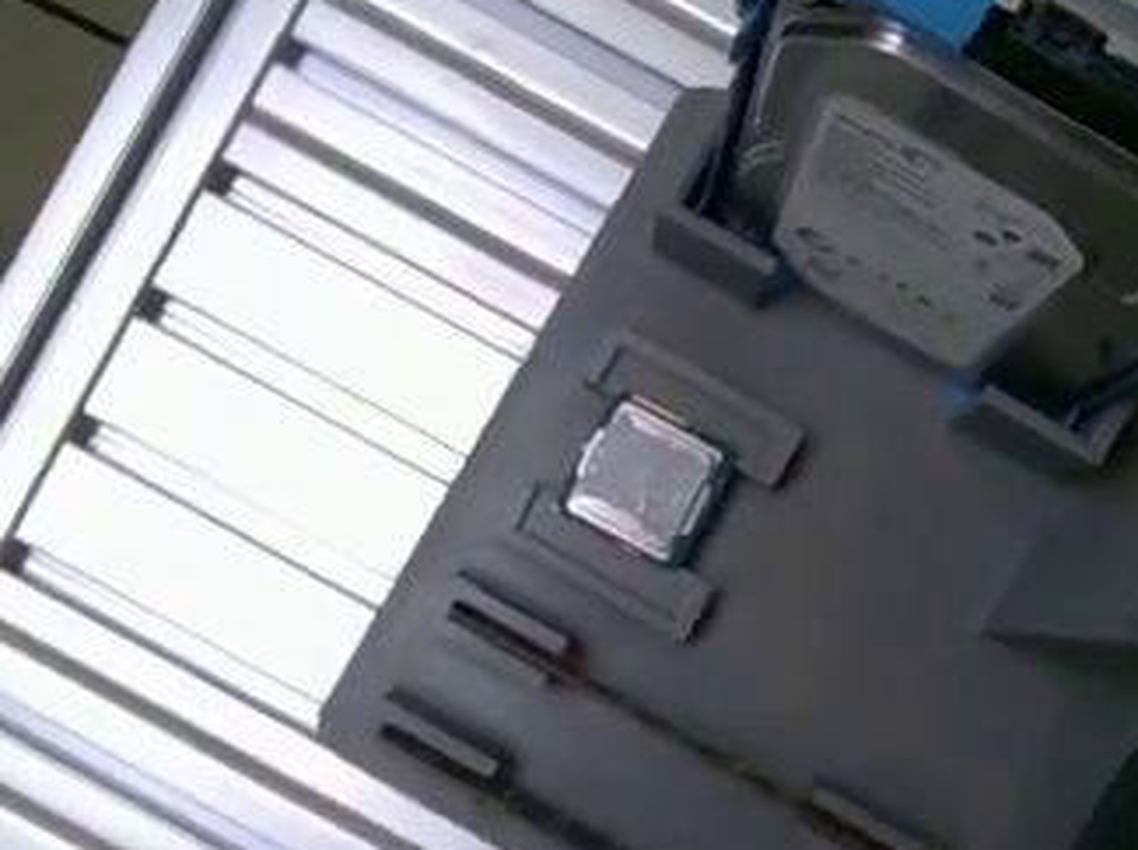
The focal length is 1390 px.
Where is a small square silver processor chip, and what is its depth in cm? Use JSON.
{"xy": [649, 477], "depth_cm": 36.0}
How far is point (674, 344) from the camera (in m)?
0.37
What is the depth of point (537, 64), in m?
0.38
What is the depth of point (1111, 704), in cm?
37.3
